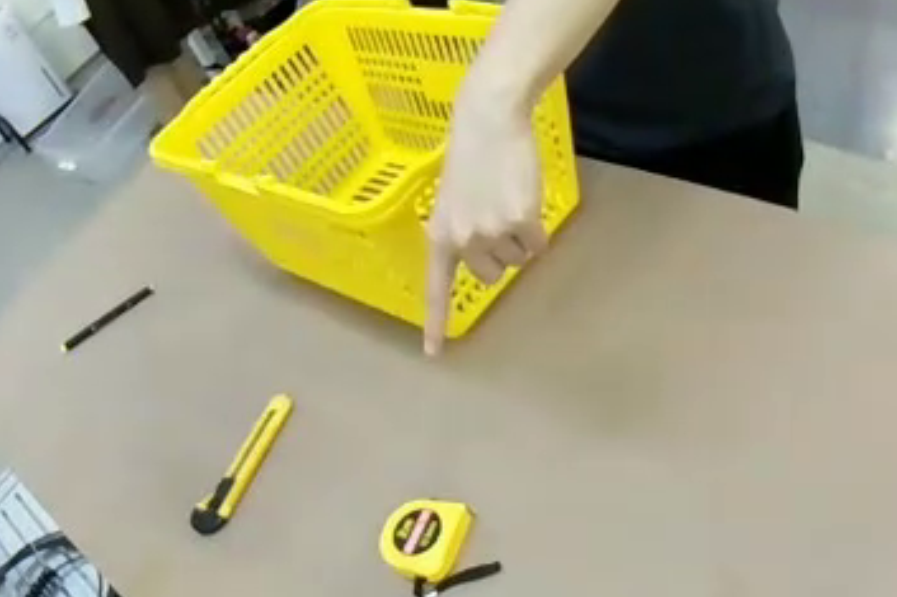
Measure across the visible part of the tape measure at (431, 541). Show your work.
Real span ≈ 7.2 cm
Opposite edges: (409, 501), (455, 586)
Apparent span = sqrt((455 - 409)^2 + (586 - 501)^2) = 97 px
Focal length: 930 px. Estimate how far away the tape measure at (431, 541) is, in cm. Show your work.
Distance = focal length * real span / apparent span = 930 * 7.2 / 97 = 69.0 cm
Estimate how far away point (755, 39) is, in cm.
85.4
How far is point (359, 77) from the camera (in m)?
0.929
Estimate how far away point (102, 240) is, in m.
1.152
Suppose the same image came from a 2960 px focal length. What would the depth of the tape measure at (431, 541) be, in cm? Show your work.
Distance = focal length * real span / apparent span = 2960 * 7.2 / 97 = 219.7 cm
